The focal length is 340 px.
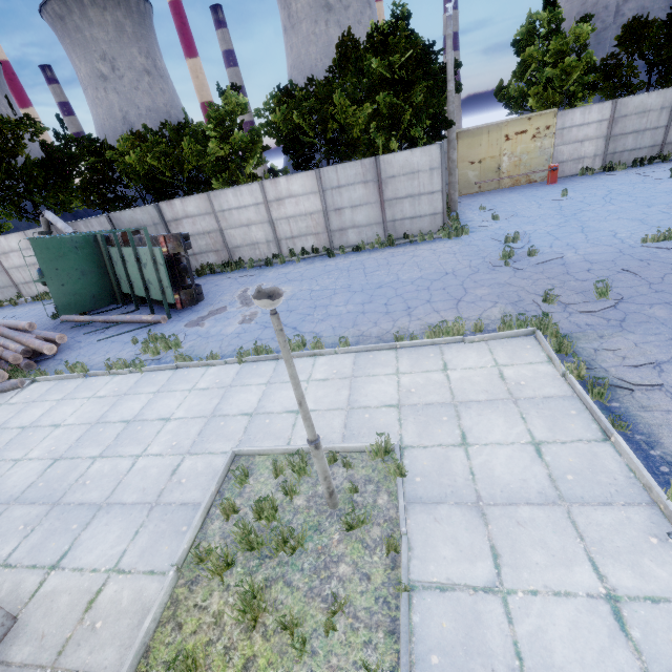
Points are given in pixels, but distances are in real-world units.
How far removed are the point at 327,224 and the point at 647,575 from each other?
1562 cm

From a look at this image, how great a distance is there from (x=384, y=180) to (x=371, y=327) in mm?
9090

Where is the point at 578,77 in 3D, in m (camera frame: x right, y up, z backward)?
(17.70, 18.93, -24.58)

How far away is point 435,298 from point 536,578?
742 centimetres

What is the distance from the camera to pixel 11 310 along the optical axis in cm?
1920

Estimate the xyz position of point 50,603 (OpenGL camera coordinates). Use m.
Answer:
(-3.75, -3.51, -4.41)

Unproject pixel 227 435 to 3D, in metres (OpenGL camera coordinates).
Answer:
(-2.13, -1.94, -6.57)

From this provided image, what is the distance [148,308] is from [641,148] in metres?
28.9

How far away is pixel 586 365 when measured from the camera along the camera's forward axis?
6.26 m

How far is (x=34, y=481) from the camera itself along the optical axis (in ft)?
21.3

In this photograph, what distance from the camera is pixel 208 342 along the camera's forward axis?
10.4 metres

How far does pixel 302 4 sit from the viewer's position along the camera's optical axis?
69.3m

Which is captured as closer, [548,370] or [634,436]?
[634,436]

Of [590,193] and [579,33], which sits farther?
[579,33]

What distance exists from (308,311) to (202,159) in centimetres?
1177

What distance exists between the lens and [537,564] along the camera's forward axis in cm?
375

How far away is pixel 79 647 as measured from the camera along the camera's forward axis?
3.91m

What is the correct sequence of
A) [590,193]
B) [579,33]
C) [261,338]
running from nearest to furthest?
1. [261,338]
2. [590,193]
3. [579,33]

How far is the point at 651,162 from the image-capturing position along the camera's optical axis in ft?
64.8

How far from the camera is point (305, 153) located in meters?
19.2

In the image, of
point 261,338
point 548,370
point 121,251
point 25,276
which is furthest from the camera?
point 25,276

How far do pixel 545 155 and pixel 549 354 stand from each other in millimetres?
20536
